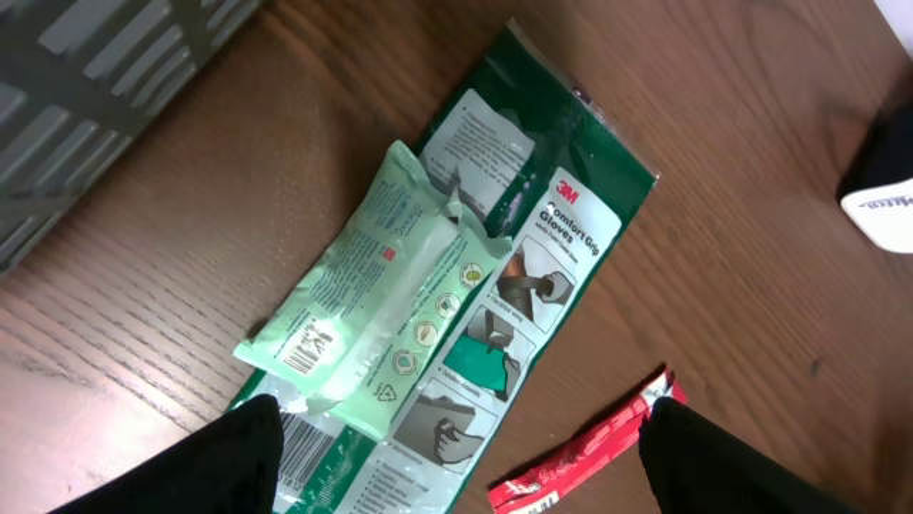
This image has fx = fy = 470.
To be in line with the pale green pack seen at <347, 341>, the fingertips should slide 5.2 cm to the left.
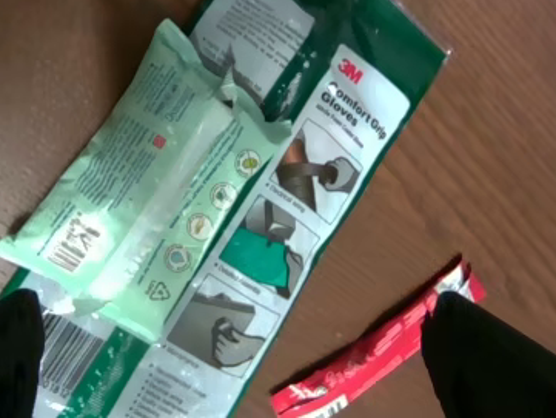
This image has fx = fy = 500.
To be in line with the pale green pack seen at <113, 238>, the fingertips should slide 5.1 cm to the left.
